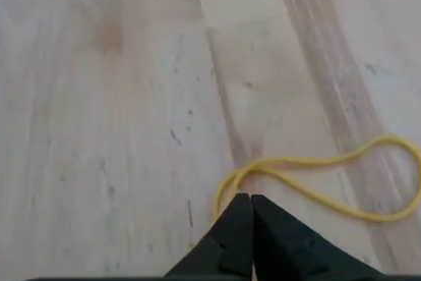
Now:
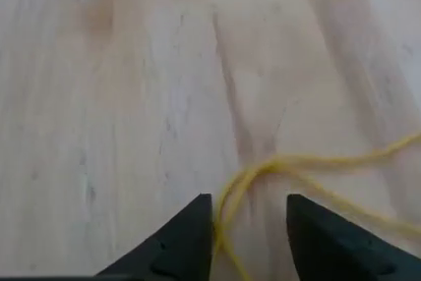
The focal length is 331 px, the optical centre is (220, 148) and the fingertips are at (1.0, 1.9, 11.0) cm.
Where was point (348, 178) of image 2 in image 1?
[320, 177]
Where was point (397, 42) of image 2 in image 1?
[364, 63]
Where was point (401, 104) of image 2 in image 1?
[365, 115]
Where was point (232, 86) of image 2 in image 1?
[226, 99]
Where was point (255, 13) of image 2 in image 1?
[246, 36]
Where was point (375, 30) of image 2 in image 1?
[347, 52]
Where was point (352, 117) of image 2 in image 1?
[325, 126]
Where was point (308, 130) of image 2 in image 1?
[289, 137]
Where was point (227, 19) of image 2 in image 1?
[221, 41]
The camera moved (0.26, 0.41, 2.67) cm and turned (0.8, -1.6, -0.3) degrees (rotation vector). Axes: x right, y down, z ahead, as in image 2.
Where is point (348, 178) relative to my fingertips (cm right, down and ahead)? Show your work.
Same point in image 1: (320, 177)
Lens distortion: small
Without the rotation = (320, 177) rotated by (-0.8, 1.6, 0.3) degrees = (330, 182)
Disparity in x = 330 − 348 = -18 px
Pixels from centre = 330 − 220 = 110 px
Depth = (focal length × move right − pixels from centre × move ahead) / disparity = (331 × 0.26 − 110 × 2.67) / (-18) = (86.06 − 293.7) / (-18) = -207.64 / (-18) = 11.5 cm
Right of the camera = (x − centre x) × depth / focal length = (348 − 220) × 11.5 / 331 = 4.4 cm
Down from the camera = (y − centre y) × depth / focal length = (178 − 148) × 11.5 / 331 = 1.0 cm
Offset = (right, down, depth) − fingertips = (4.4, 1.0, 11.5) − (1.0, 1.9, 11.0) = (3.4, -0.9, 0.5) cm
Is that point where the fingertips would close? maybe
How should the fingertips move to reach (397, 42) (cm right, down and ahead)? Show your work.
Same point in image 1: (364, 63)
Lens distortion: small
Without the rotation = (364, 63) rotated by (-0.8, 1.6, 0.3) degrees = (375, 68)
Disparity in y = 68 − 42 = 26 px
Pixels from centre = 68 − 148 = -80 px
Depth = (focal length × move down − pixels from centre × move ahead) / disparity = (331 × 0.41 − (-80) × 2.67) / 26 = (135.71 − (-213.6)) / 26 = 349.31 / 26 = 13.4 cm
Right of the camera = (x − centre x) × depth / focal length = (397 − 220) × 13.4 / 331 = 7.2 cm
Down from the camera = (y − centre y) × depth / focal length = (42 − 148) × 13.4 / 331 = -4.3 cm
Offset = (right, down, depth) − fingertips = (7.2, -4.3, 13.4) − (1.0, 1.9, 11.0) = (6.2, -6.2, 2.4) cm
Is that point where the fingertips would close? no
